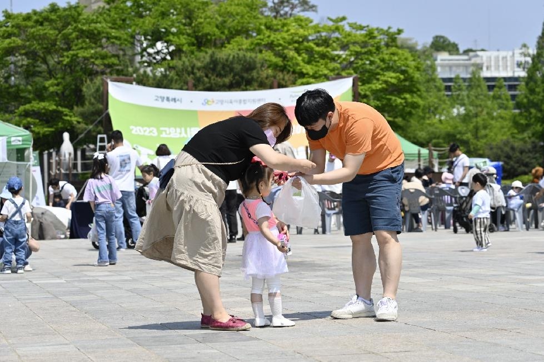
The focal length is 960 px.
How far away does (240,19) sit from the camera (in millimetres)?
51594

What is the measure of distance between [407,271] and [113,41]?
39.8m

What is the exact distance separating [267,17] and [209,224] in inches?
1914

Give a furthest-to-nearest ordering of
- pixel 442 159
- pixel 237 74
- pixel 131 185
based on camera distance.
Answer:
1. pixel 442 159
2. pixel 237 74
3. pixel 131 185

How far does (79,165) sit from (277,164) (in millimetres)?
43145

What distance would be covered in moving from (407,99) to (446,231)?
3478 centimetres

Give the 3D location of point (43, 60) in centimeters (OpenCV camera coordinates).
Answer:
(-1168, -616, 4872)

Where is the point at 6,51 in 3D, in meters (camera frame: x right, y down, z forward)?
(-13.03, -6.34, 46.84)

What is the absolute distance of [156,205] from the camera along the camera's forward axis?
19.7 feet

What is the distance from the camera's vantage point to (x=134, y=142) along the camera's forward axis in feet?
93.6

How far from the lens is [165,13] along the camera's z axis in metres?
50.6

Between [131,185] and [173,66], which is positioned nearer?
[131,185]

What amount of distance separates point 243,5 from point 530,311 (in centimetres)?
4695

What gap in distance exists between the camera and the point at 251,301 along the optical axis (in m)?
6.03

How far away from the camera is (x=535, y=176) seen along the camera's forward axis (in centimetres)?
2195

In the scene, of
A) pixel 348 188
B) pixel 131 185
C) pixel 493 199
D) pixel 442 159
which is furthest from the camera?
pixel 442 159

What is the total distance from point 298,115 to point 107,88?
23476 mm

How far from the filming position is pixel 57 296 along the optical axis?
8.27 metres

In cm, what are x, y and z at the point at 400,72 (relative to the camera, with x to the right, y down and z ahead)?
(722, -611, 5372)

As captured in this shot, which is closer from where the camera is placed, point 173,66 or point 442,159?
point 173,66

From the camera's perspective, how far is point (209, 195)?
19.3 feet

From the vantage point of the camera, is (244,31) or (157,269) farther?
(244,31)

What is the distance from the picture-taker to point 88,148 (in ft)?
164
